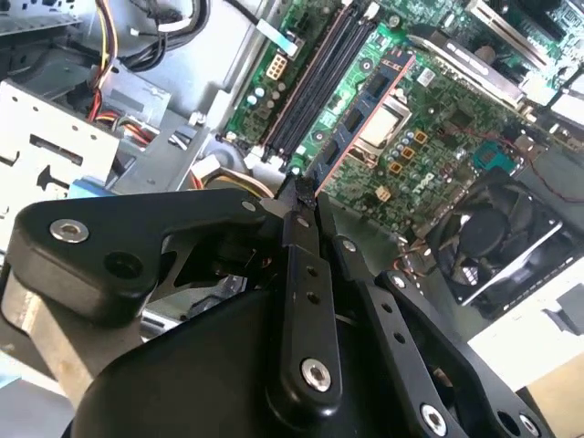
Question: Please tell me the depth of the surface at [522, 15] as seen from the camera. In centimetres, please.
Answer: 28.7

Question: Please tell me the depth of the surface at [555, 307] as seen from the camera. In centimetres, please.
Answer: 48.5

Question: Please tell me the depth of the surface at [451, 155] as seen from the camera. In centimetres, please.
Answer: 36.0

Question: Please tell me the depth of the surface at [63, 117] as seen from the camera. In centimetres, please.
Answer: 19.2

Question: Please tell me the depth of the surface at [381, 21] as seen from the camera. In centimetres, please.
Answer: 29.2

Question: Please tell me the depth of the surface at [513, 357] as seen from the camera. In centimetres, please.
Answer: 55.3

